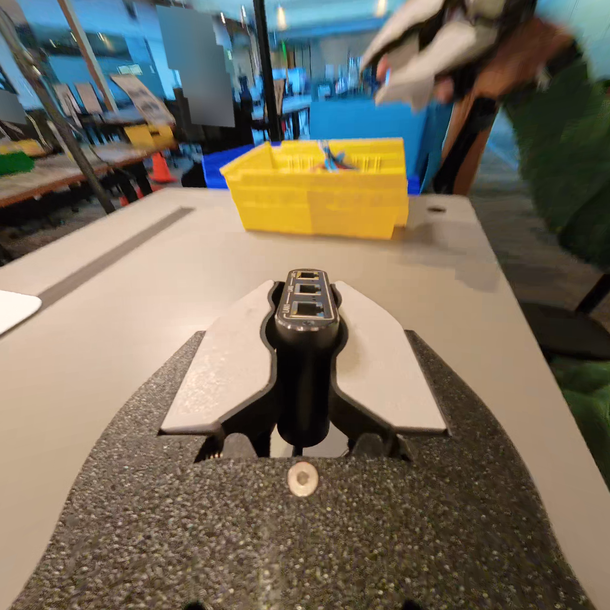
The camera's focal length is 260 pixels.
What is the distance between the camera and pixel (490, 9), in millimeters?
225 millimeters.
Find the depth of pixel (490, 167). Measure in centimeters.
342.4 centimeters.
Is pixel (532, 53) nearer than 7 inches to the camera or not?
No.
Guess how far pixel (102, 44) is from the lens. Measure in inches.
191.8 inches.
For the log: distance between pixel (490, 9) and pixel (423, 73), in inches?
2.5 inches.
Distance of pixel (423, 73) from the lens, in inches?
9.7 inches.
